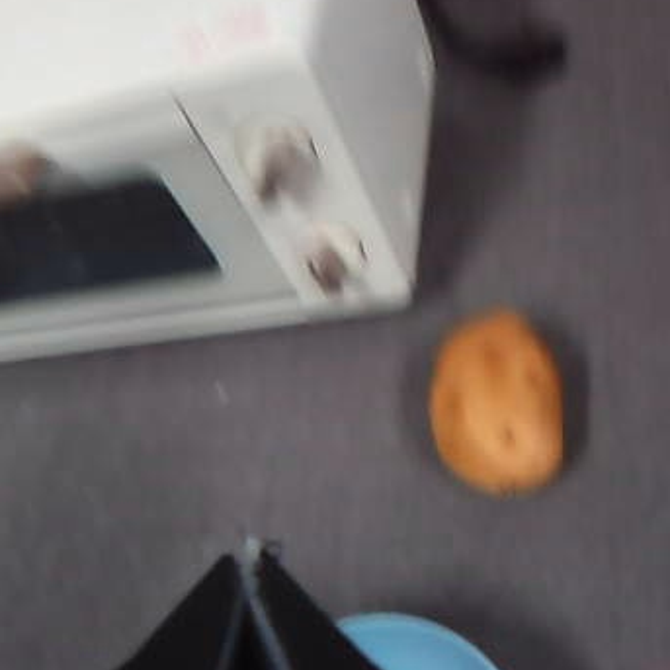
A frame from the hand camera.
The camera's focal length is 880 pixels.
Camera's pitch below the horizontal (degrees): 50
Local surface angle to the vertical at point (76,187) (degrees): 11
